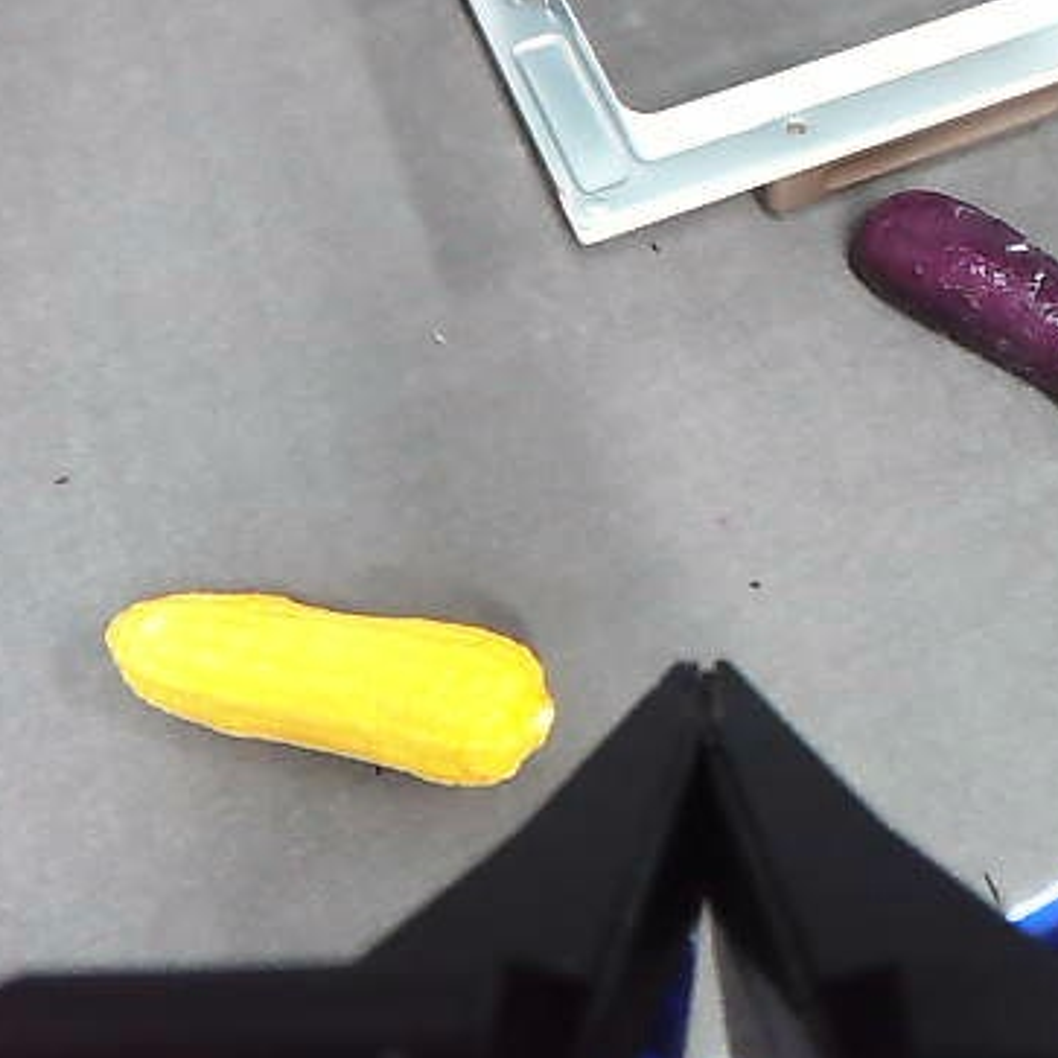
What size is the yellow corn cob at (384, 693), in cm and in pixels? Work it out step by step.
Physical size ≈ 13.3 cm
Edge pixels: (108, 652), (555, 719)
Size in the image = √((555 − 108)² + (719 − 652)²) = 452 px
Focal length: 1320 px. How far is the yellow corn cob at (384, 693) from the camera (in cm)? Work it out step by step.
Depth = focal length × physical size / size in the image = 1320 × 13.3 / 452 = 38.8 cm
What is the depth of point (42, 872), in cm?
39.5
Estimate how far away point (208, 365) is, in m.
0.47
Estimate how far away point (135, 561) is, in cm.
43.6
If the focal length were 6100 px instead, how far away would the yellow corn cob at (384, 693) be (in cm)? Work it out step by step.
Depth = focal length × physical size / size in the image = 6100 × 13.3 / 452 = 179.5 cm
